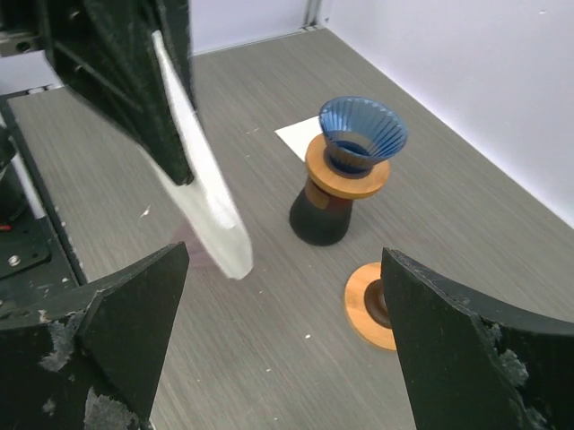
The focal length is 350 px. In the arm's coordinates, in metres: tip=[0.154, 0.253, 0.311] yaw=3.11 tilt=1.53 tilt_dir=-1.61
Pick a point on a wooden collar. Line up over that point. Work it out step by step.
Wooden collar: pixel (353, 187)
Spot straight below the gripper: (249, 395)
Gap right in the picture ≈ 0.095 m
Gap up in the picture ≈ 0.183 m
Picture right, in the arm's axes = (cos(yaw), sin(yaw)) = (cos(3.11), sin(3.11)) = (-1.000, 0.032)
Picture up, in the arm's axes = (-sin(yaw), cos(yaw)) = (-0.032, -1.000)
Move = gap right × picture right + gap up × picture up = 0.095 × (-1.000, 0.032) + 0.183 × (-0.032, -1.000) = (-0.101, -0.180) m
New position = tip + move = (0.154, 0.253) + (-0.101, -0.180) = (0.053, 0.073) m
Length of the move = √((-0.101)² + (-0.180)²) = 0.206 m
Lined up already (within 0.02 m)? 0.206 ≥ 0.02, so no
